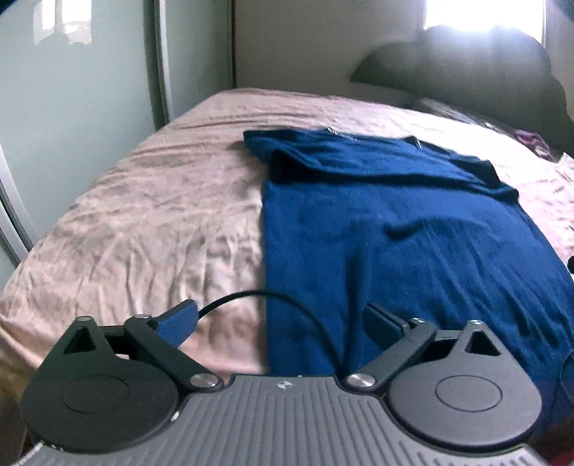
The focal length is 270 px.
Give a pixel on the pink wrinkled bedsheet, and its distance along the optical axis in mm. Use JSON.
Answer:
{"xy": [144, 222], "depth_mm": 263}

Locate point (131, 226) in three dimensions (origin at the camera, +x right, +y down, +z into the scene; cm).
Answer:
(-16.6, -1.6, 25.7)

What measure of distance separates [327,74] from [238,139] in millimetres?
1366

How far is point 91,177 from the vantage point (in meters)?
0.64

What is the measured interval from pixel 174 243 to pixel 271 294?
0.11 m

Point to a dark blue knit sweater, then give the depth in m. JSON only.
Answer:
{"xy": [413, 229], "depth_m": 0.259}

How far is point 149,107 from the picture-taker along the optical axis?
2.788ft

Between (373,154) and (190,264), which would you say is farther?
(373,154)

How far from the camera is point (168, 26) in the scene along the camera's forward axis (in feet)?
2.42

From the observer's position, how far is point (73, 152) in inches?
21.33

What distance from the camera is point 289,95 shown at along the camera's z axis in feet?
2.59

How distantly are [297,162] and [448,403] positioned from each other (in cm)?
32.3

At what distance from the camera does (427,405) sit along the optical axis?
4.5 centimetres

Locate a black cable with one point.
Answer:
[250,293]

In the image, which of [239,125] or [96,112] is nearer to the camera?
[239,125]

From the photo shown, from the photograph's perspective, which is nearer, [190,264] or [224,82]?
[190,264]

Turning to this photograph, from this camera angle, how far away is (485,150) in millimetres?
555

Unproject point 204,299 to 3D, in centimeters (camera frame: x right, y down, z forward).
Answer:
(-6.1, 4.5, 19.5)

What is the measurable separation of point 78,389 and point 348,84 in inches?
71.35

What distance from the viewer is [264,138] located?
39.3 centimetres
